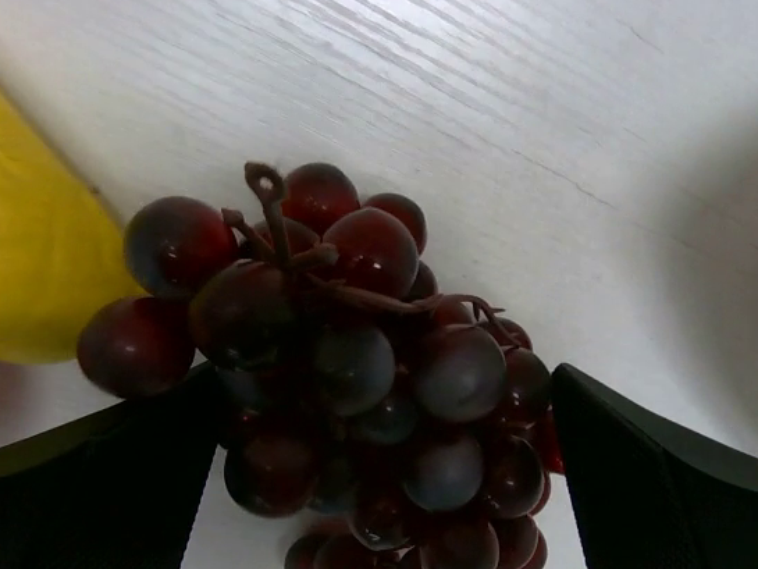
How far from the camera would you say the lemon is in centimetres? Close to 11.7 cm.
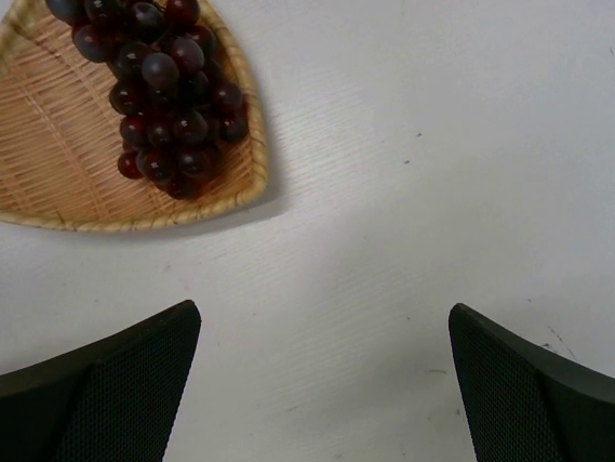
How far from the camera would you say the fruit bowl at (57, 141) is in centimetres? Close to 31.0 cm.
